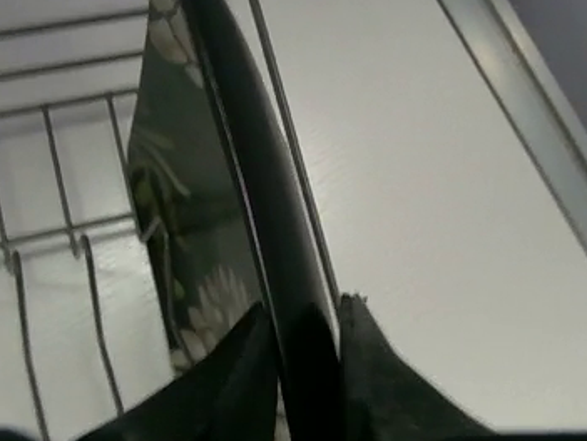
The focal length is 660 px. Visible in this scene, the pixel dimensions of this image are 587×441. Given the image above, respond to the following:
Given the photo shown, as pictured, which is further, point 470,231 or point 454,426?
point 470,231

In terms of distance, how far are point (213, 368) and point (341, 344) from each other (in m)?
0.023

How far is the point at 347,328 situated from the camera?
117 millimetres

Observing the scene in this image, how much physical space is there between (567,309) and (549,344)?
2.4cm

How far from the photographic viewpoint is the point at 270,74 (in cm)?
36.6

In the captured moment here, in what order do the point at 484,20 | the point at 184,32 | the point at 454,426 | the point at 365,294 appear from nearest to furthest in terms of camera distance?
the point at 454,426 → the point at 184,32 → the point at 365,294 → the point at 484,20

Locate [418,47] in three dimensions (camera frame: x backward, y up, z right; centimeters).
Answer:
(-38.2, 10.1, 7.3)

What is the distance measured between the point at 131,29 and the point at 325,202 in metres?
0.139

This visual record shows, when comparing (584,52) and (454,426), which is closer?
(454,426)

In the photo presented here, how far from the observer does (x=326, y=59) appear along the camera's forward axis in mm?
372

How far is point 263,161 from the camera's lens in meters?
0.133

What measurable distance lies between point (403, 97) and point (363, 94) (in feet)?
0.077

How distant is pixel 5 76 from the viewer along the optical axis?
342mm

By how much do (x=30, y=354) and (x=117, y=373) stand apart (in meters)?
0.041

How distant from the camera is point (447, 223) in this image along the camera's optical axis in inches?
14.33

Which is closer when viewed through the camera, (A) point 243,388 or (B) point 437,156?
(A) point 243,388

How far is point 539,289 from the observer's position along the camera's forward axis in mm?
367

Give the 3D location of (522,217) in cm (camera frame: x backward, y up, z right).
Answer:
(-37.3, 0.1, 13.2)

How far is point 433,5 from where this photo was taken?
388 millimetres

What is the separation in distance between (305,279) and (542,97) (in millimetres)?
312

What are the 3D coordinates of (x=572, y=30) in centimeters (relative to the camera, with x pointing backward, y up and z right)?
(-37.8, 11.1, 16.4)

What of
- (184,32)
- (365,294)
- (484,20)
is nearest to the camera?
(184,32)

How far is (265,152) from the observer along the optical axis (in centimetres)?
13.4
